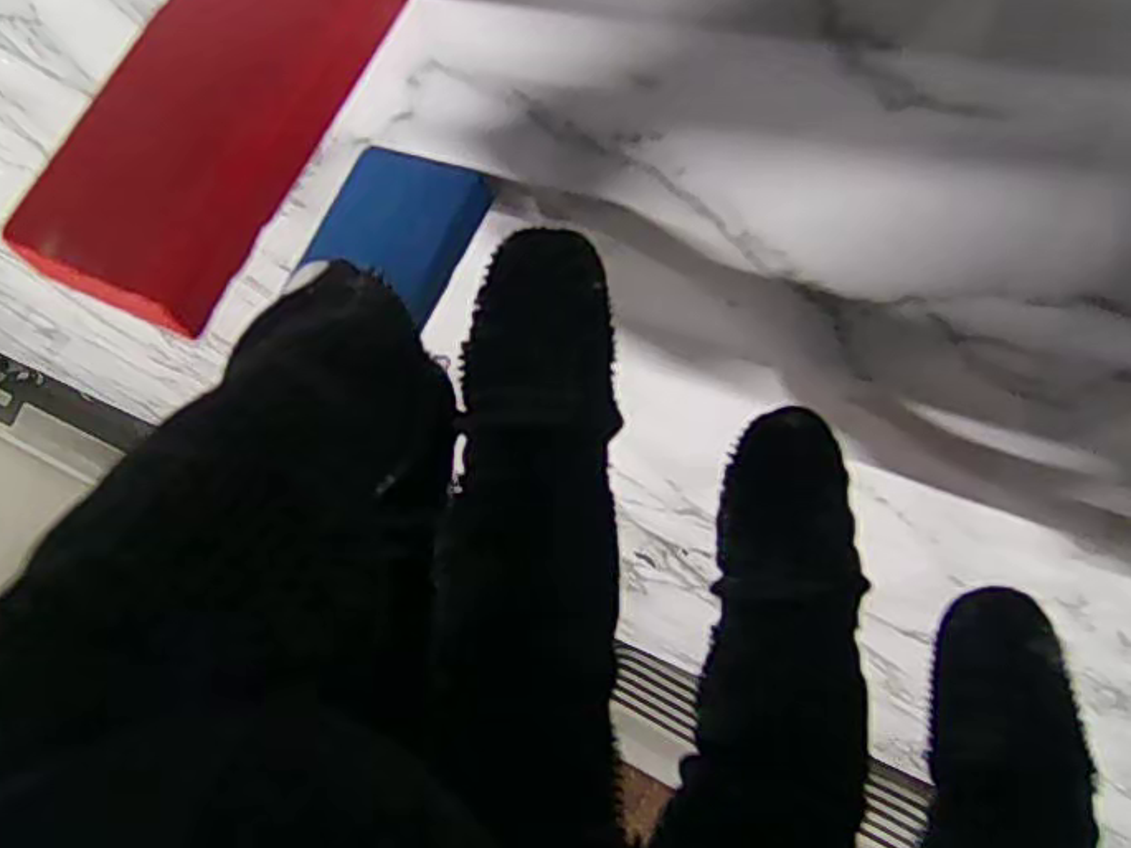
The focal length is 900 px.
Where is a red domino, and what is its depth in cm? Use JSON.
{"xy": [174, 169], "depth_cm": 8.2}
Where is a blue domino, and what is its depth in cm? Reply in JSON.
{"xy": [408, 207], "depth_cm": 11.8}
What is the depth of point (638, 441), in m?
0.19
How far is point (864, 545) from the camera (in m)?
0.18
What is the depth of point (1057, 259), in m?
0.08
